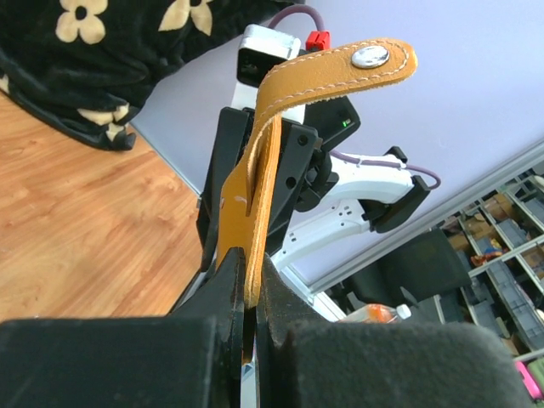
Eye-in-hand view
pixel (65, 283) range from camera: 20 inches
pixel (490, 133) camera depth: 31 inches
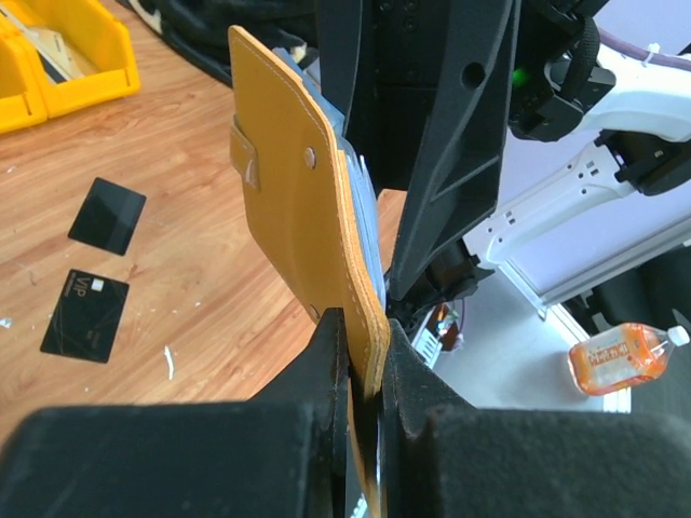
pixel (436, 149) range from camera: 6 inches
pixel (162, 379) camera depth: 18 inches
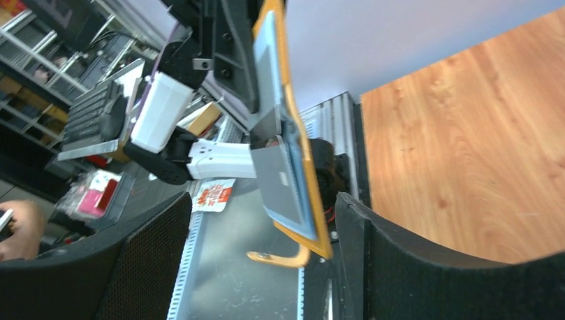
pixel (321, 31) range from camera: 26 inches
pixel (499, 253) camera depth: 16 inches
